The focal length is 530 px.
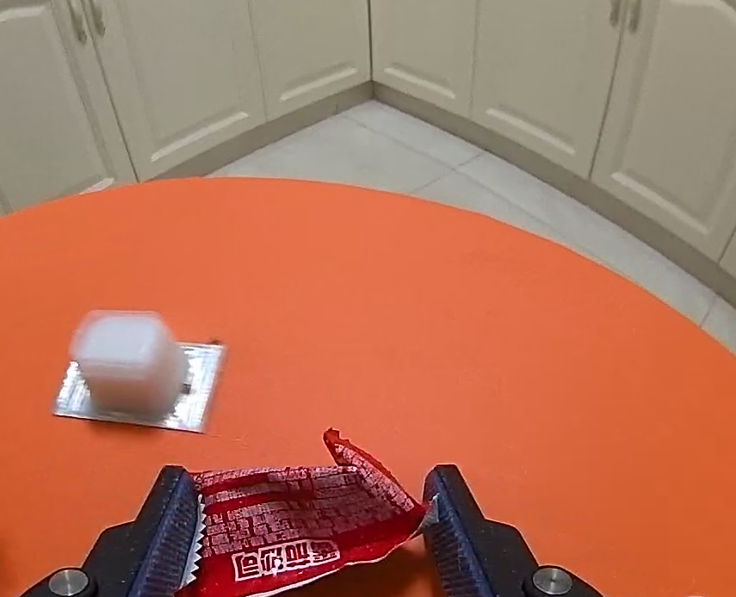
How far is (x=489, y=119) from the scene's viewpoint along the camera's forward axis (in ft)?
4.708

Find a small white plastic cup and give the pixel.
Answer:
[126,366]

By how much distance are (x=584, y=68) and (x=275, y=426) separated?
4.194ft

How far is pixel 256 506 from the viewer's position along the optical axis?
10.5cm

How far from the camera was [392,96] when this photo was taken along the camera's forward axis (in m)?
1.653

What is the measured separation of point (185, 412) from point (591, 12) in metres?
1.261

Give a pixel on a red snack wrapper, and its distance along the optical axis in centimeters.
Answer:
(303, 525), 10.3 centimeters

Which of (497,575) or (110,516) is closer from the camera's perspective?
(497,575)

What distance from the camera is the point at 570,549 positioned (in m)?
0.111

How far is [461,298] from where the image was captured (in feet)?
0.546

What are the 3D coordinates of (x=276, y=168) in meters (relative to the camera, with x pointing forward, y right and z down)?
(1.461, -0.251, -0.372)

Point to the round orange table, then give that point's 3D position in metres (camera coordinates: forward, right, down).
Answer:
(484, 327), at (0.158, 0.035, 0.008)

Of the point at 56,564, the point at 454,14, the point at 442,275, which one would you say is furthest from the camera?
the point at 454,14

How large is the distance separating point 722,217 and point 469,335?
47.81 inches

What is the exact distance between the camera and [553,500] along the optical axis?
12.0cm

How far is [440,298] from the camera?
0.166 meters

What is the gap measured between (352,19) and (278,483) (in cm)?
163.9

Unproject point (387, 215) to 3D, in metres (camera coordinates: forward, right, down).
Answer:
(0.195, 0.008, -0.031)

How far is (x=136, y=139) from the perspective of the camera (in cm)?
120.6

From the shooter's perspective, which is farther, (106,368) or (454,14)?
(454,14)
